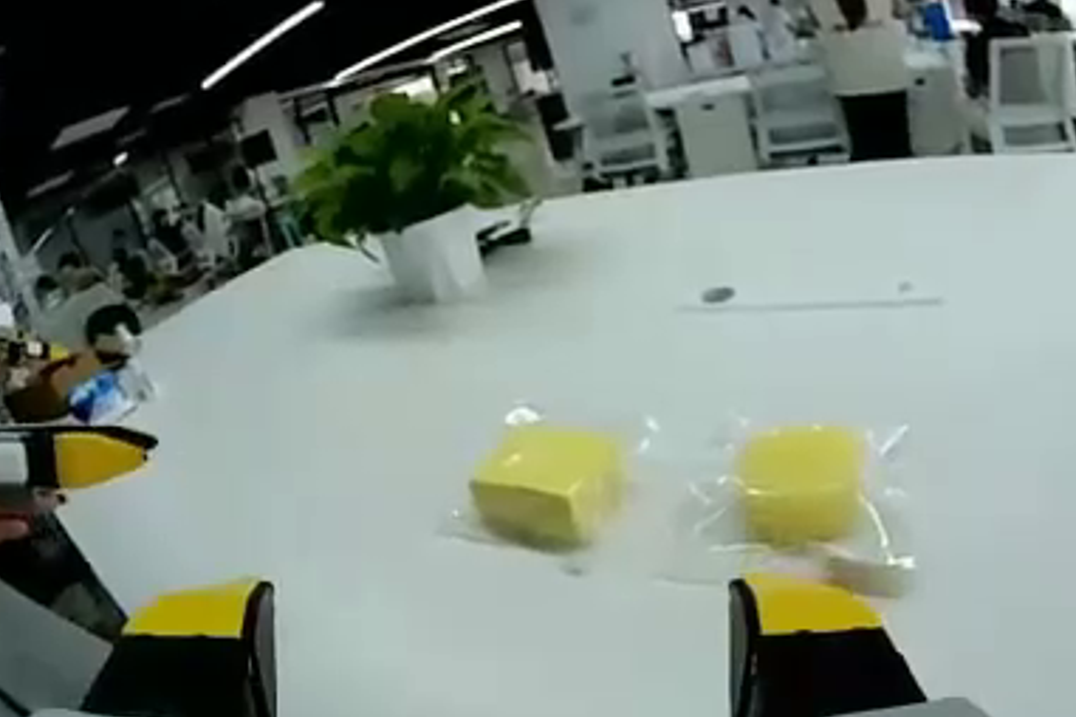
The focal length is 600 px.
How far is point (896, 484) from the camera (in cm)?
30.4
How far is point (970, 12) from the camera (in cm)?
190.4
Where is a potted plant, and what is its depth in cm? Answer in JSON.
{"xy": [405, 179], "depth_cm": 79.1}
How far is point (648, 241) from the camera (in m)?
0.892
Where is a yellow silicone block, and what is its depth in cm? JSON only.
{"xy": [549, 484], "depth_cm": 36.8}
